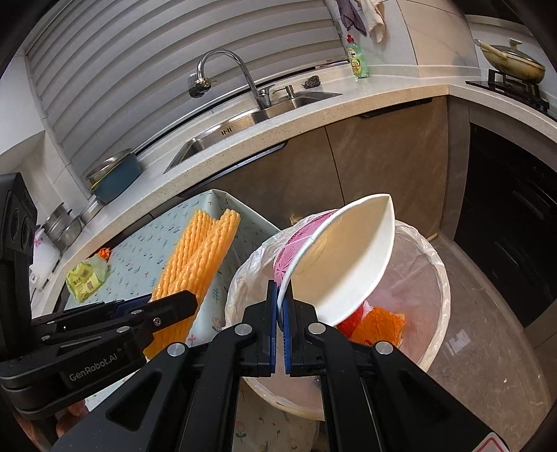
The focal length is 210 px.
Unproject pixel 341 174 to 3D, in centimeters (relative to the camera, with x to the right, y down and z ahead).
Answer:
(17.2, -16.6, 57.3)

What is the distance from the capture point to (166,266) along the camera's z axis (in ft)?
0.497

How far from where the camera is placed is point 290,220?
628 mm

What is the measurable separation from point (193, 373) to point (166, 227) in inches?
16.74

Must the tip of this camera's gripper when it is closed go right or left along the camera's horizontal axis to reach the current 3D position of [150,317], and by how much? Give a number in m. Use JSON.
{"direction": "left", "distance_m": 0.074}

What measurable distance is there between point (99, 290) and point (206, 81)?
0.692 m

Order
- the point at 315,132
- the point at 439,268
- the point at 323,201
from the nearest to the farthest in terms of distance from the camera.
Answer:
the point at 439,268
the point at 315,132
the point at 323,201

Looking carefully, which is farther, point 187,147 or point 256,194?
point 187,147

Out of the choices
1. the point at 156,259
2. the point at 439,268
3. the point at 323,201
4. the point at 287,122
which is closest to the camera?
the point at 439,268

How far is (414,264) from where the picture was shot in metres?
0.226

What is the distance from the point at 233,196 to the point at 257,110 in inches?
21.52

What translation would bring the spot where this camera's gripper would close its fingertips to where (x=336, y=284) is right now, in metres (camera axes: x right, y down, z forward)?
(0.038, -0.002, 0.013)

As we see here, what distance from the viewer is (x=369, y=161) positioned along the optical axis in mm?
563

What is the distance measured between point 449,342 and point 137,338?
981 mm

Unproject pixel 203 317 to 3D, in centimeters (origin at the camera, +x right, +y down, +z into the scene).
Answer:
(-8.6, 9.5, 22.1)

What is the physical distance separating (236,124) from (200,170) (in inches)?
20.16

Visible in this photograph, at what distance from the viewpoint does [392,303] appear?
1.021 ft

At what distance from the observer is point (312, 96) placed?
0.674m

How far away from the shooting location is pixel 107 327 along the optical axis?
2.65 inches

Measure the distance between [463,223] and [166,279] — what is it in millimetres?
1041

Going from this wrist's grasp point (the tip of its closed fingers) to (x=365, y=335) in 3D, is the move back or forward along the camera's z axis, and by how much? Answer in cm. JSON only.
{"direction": "forward", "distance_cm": 16.3}

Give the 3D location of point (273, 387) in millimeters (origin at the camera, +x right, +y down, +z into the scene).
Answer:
(-6, 150, 171)

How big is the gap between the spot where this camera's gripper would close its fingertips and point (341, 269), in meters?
0.045

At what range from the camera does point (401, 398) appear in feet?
0.137

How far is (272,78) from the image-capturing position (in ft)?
2.788

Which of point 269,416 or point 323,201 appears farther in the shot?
point 323,201

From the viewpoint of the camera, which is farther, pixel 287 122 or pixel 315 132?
pixel 315 132
